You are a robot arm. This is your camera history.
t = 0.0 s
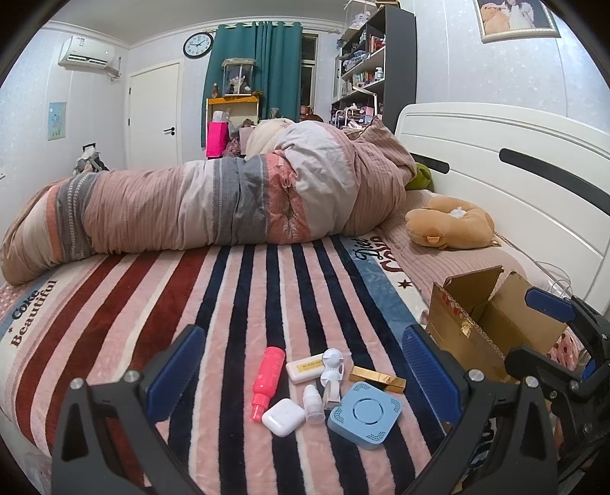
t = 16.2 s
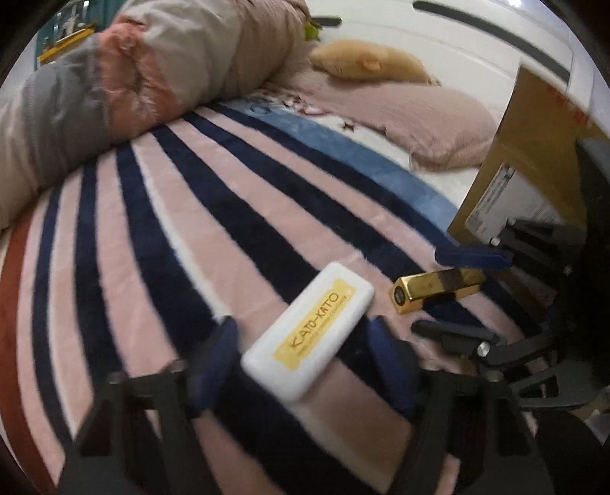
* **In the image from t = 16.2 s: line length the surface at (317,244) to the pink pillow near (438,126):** 26.2 centimetres
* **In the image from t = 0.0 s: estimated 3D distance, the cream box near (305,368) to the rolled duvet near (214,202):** 46.1 centimetres
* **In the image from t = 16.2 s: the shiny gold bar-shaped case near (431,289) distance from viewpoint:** 13.4 centimetres
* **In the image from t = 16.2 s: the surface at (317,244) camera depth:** 16.9 centimetres
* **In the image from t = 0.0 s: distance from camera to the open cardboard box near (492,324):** 28.6 centimetres
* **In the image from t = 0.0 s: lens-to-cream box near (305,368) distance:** 31.9 centimetres
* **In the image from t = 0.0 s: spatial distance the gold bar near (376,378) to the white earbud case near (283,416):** 14.6 centimetres
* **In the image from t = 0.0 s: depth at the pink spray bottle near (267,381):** 28.5 centimetres
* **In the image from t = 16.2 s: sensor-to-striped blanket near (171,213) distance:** 17.6 centimetres
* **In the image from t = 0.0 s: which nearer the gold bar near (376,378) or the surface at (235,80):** The gold bar near (376,378)
